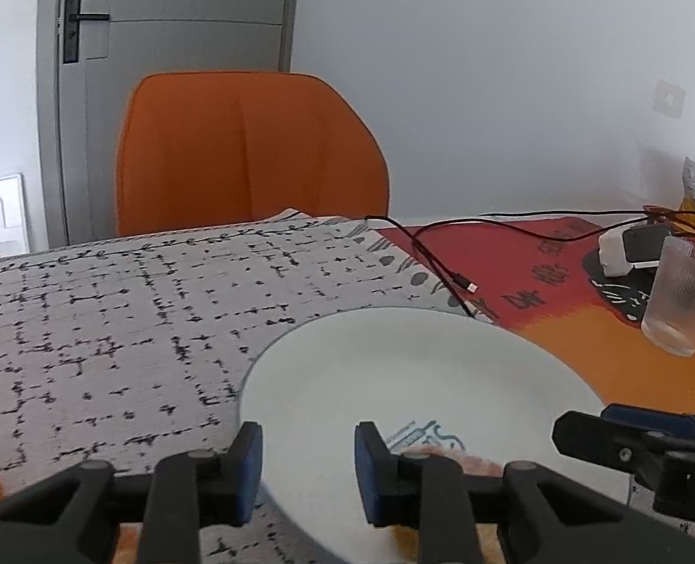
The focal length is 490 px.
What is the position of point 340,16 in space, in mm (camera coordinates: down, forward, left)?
(-824, 1356, 8)

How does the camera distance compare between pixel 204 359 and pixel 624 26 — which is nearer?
pixel 204 359

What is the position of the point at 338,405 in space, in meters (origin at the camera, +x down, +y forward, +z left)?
(0.069, 0.268, 0.005)

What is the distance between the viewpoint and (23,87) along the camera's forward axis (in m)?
1.196

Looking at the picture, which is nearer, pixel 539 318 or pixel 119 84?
pixel 539 318

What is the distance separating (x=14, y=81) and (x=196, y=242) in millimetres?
1277

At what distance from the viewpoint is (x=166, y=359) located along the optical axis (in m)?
0.294

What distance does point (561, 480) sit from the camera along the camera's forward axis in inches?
3.47

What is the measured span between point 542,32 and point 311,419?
0.886 meters

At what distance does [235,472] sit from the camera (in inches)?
3.84

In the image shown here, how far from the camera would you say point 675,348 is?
41.0 centimetres

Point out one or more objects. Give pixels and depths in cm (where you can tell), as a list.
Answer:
- ribbed glass (687,302)
- white plate (415,365): 30.5 cm
- orange chair (249,148): 77.6 cm

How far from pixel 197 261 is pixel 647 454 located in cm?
37.3

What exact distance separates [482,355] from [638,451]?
16.0cm

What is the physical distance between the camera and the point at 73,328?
308mm

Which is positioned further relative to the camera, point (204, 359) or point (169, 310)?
point (169, 310)

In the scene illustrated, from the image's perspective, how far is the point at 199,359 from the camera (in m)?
0.301

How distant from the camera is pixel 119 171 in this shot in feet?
1.924
